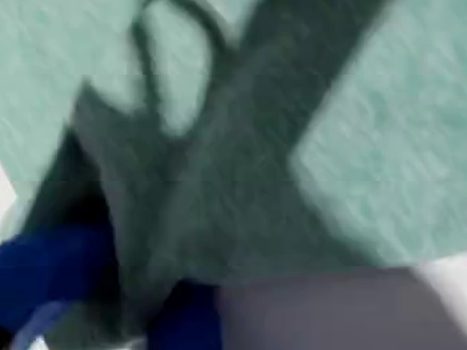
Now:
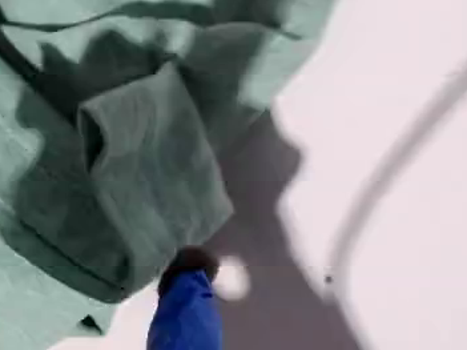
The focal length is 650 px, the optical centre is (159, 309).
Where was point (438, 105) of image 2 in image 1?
out of view
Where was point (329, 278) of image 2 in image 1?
out of view
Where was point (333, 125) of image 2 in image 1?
out of view
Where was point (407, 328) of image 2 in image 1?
out of view
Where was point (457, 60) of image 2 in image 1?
out of view
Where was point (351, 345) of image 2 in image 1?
out of view
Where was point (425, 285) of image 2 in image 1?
out of view
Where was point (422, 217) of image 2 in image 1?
out of view
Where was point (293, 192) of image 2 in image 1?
out of view
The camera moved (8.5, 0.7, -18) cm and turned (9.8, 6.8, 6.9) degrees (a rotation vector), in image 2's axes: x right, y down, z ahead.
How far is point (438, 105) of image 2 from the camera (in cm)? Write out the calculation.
Same point in image 1: out of view, so can't triangulate
Depth by eye ≈ 18.4 cm
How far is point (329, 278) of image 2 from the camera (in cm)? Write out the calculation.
Same point in image 1: out of view, so can't triangulate
Depth by eye ≈ 22.0 cm
